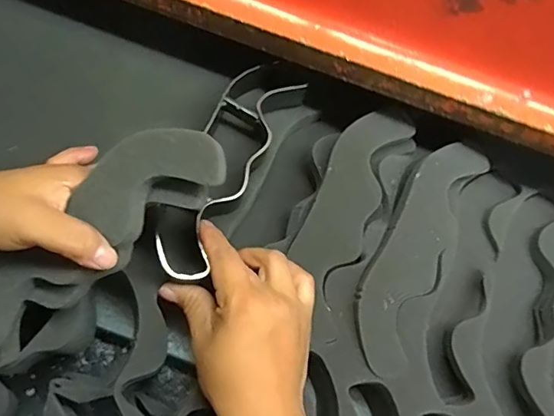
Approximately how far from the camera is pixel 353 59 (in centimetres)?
36.6

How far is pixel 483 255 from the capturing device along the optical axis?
1.362ft

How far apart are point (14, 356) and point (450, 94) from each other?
14.42 inches

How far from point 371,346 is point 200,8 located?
285mm

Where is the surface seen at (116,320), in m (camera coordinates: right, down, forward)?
(-0.135, 0.095, 0.396)

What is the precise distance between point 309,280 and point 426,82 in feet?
0.561

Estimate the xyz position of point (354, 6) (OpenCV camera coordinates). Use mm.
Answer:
(56, -147, 354)

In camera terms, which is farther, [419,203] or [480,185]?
[480,185]

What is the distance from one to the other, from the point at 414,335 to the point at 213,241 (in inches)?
6.60

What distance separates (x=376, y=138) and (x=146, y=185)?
0.658 feet

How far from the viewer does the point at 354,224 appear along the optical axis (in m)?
0.389

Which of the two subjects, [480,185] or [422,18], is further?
[480,185]

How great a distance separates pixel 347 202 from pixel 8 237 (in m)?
0.248

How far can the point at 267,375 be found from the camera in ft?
0.960

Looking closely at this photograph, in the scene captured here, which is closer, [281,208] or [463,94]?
[463,94]

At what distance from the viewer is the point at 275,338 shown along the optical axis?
0.298 meters

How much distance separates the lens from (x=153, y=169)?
0.934 ft

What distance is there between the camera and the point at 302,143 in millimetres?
452

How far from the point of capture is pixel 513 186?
1.435 feet

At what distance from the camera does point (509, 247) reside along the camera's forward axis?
0.420 m

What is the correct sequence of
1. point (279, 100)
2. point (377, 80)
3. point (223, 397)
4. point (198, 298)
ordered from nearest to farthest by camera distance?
point (223, 397) < point (198, 298) < point (377, 80) < point (279, 100)

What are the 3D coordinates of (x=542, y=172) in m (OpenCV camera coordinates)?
(0.235, -0.032, 0.444)

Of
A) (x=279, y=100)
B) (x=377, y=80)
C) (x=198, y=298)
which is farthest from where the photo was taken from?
(x=279, y=100)
